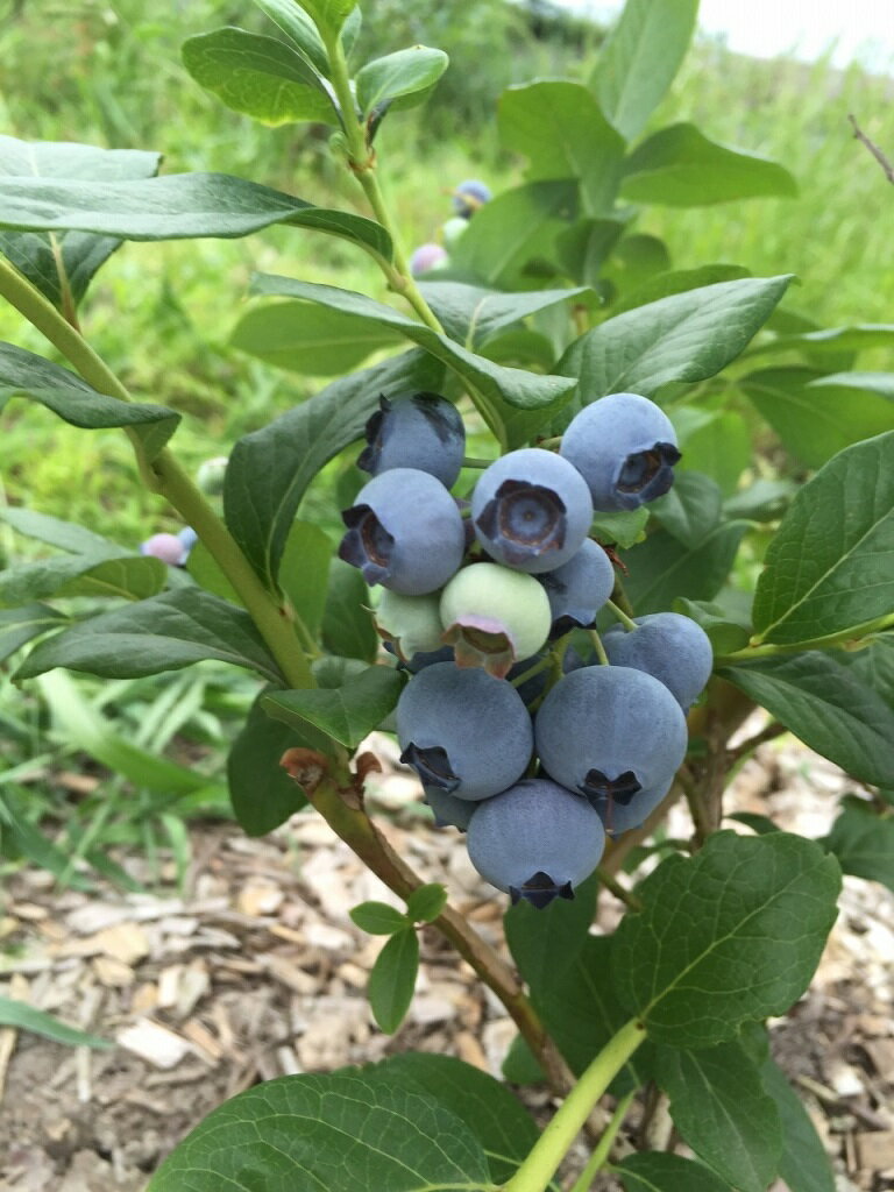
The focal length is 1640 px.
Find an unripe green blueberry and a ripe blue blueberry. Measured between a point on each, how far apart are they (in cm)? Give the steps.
Unripe green blueberry: pixel (494, 616), depth: about 17.3 cm
Ripe blue blueberry: pixel (610, 733), depth: about 18.6 cm
Difference in the image plane: about 1.9 cm
Depth difference = 18.6 - 17.3 = 1.3 cm
Straight-line distance = sqrt(difference in the image plane^2 + depth difference^2) = sqrt(1.9^2 + 1.3^2) = 2.3 cm
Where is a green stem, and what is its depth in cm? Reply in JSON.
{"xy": [384, 214], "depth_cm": 22.1}
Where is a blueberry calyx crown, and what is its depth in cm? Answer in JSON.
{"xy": [525, 519], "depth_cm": 17.3}
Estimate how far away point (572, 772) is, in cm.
19.0
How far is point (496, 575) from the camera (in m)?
0.17
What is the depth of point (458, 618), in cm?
17.4
